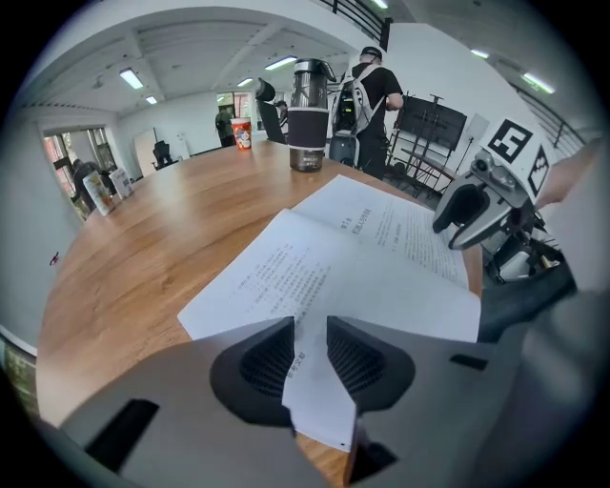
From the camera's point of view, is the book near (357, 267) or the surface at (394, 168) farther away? the surface at (394, 168)
